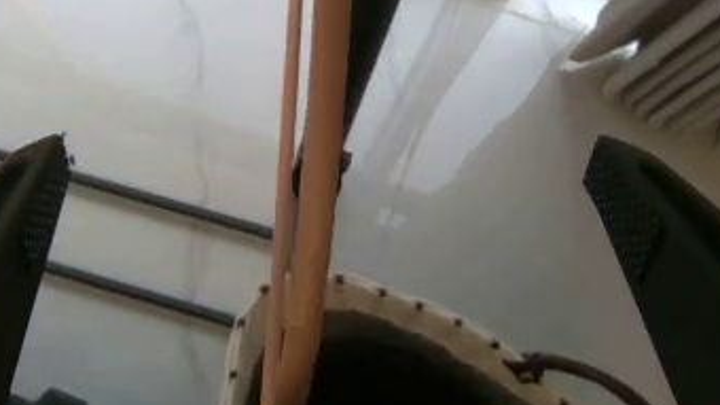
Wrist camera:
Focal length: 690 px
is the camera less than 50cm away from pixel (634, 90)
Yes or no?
no
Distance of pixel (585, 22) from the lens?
109.5cm
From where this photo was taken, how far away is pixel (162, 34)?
99.2cm
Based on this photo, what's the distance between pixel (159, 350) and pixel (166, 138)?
30.9cm
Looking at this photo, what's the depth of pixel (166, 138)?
98.6cm
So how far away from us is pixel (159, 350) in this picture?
97.0cm
